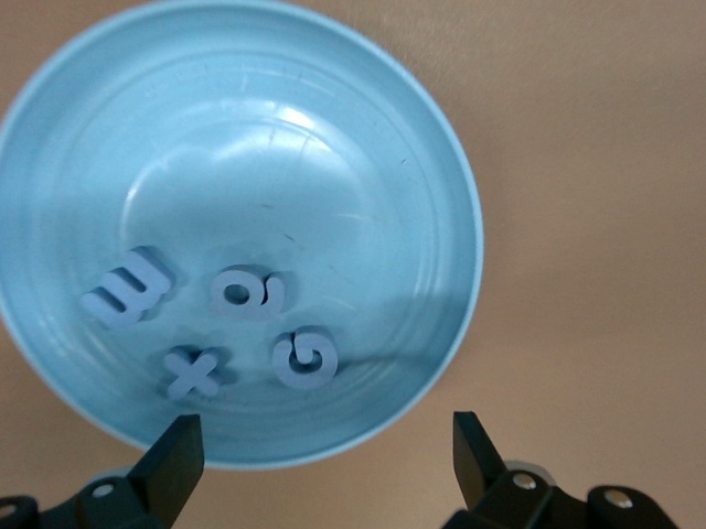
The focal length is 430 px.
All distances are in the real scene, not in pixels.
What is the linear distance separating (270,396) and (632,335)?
0.194 m

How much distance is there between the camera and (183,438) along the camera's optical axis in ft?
0.437

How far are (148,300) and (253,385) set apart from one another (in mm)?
64

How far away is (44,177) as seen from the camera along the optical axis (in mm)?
167

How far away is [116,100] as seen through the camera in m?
0.165

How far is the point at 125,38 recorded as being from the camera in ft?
0.486

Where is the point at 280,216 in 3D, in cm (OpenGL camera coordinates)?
(-3.3, 2.2, -19.0)

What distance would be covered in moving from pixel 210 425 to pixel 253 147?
0.135 meters

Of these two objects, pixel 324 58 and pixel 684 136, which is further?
pixel 684 136

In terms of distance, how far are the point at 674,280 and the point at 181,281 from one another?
248 millimetres

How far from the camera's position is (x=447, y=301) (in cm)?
19.4

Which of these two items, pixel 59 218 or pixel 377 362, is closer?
pixel 59 218

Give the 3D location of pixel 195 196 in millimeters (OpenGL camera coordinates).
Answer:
(-69, 30, -184)

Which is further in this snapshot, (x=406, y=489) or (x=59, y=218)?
(x=406, y=489)

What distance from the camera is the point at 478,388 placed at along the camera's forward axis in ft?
0.752

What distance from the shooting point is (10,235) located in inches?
6.51

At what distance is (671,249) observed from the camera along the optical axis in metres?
0.216

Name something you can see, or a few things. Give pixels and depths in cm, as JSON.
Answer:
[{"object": "blue plate", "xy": [364, 144], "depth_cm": 18.2}]
